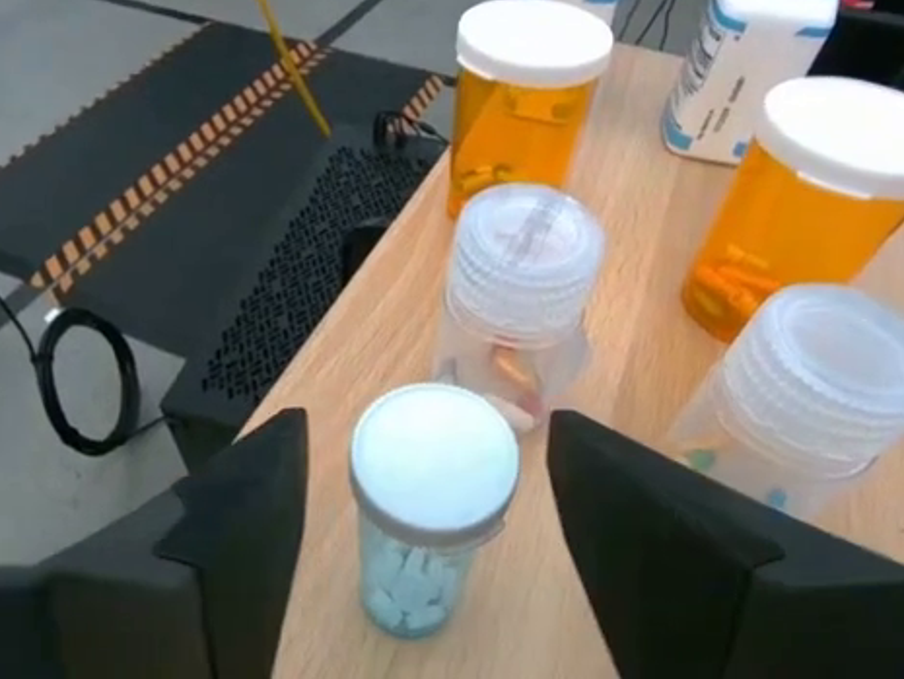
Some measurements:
[request] Viewed upside down, would the white cap at x=434, y=502 look higher in the photo than the white-and-blue bottle at x=755, y=57?
[reply] Yes.
[request] If the gripper must move toward the white-and-blue bottle at x=755, y=57, should it shift left or right in this view?
[reply] Right.
[request] If the white-and-blue bottle at x=755, y=57 tows the white cap at x=434, y=502 behind it, which way is the pair heading in the image, right or left?
[reply] Right.
[request] When a scanner sweeps this picture from top to bottom, does it reach the white cap at x=434, y=502 later than the white-and-blue bottle at x=755, y=57?
[reply] Yes.
